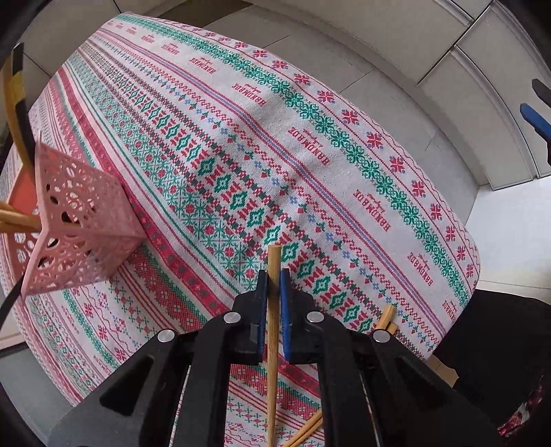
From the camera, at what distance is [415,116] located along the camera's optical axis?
0.976 meters

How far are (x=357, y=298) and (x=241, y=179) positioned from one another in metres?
0.203

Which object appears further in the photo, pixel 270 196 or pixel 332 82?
pixel 332 82

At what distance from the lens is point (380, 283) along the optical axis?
242 mm

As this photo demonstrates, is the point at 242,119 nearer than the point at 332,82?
Yes

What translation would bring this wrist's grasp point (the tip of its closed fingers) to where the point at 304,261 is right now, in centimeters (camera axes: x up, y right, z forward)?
(-0.7, 3.2, 10.9)

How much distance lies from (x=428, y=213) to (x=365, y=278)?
0.139 metres

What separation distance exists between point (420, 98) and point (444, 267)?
1329 mm

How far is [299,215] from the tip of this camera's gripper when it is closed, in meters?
0.123

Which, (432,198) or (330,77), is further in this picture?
(330,77)

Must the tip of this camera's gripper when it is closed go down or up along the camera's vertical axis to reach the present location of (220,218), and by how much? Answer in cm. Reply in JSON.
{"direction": "up", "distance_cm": 4.2}

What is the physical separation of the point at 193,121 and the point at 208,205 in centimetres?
12.2

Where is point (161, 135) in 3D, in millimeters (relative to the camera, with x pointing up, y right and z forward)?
(126, -160, 247)

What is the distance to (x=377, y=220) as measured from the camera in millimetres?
247

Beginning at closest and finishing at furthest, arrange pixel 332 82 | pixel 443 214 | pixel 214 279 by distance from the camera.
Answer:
1. pixel 214 279
2. pixel 443 214
3. pixel 332 82

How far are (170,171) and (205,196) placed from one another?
0.207ft

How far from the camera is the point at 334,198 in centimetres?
24.6

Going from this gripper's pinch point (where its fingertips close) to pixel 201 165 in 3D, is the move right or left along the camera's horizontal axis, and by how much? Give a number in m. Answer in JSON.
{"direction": "left", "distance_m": 0.090}

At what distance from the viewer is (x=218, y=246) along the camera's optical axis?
23.1 centimetres

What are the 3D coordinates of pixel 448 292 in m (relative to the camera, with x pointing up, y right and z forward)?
(-0.107, 0.274, 0.242)

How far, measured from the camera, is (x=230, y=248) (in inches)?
9.12

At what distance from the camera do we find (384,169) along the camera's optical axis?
25.1 cm

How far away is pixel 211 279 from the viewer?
22.7cm

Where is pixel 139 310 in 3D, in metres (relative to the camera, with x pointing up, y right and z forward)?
(-0.109, -0.175, 0.216)

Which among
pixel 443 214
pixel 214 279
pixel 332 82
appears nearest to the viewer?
pixel 214 279

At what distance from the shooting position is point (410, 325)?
238 millimetres

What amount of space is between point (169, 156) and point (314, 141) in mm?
190
